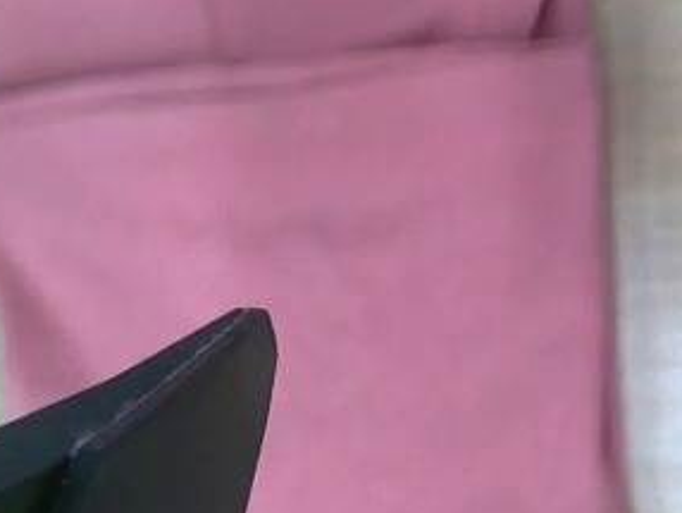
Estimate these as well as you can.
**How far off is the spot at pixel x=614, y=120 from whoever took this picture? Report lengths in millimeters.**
Depth: 282 mm.

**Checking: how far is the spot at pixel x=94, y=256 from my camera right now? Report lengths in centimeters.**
Roughly 37.9 cm from the viewpoint.

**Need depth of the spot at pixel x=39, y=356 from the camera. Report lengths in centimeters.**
Looks like 39.9 cm.

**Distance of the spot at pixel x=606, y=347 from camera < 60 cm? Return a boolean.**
True

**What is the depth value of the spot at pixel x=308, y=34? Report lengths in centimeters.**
Roughly 32.4 cm.

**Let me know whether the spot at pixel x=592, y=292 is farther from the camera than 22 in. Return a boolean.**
False

